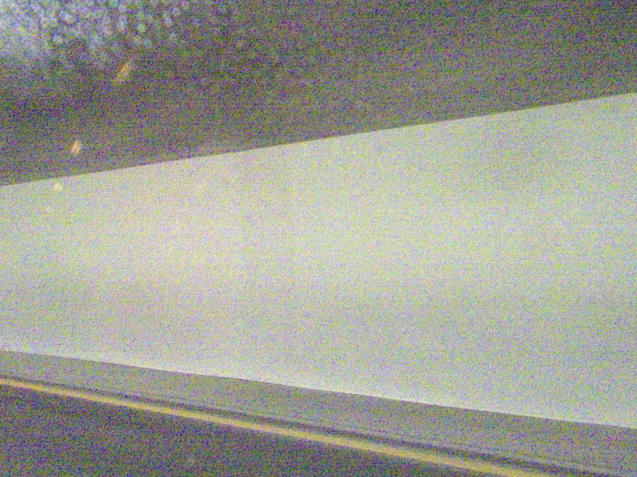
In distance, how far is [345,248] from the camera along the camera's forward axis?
673cm

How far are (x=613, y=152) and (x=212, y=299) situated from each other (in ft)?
16.7

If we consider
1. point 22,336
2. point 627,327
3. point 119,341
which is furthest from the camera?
point 22,336

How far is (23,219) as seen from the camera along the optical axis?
31.4 feet

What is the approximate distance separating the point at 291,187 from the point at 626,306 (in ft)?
12.7

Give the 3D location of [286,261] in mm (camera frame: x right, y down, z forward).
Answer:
(-426, 302, 7115)

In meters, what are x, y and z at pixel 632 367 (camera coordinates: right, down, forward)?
(2.89, 1.16, 5.22)

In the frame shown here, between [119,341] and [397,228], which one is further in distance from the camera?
[119,341]

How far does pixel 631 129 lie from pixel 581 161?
469mm

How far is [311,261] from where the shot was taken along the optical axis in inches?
273

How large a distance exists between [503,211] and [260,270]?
316cm

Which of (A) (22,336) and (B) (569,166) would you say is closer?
(B) (569,166)

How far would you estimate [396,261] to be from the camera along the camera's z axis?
21.0 feet

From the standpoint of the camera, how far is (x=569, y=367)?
544cm

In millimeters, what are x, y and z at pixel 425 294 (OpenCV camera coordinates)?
(1202, 613, 6228)

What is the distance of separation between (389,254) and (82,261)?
5.48 m

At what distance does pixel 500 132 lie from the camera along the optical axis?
578 cm

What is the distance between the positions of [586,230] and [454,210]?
4.20 ft

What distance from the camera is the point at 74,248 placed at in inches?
355

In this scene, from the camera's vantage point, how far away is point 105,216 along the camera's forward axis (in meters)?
8.63

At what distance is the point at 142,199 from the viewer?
324 inches

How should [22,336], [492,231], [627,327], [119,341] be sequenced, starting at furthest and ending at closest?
1. [22,336]
2. [119,341]
3. [492,231]
4. [627,327]

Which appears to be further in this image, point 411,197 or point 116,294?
point 116,294
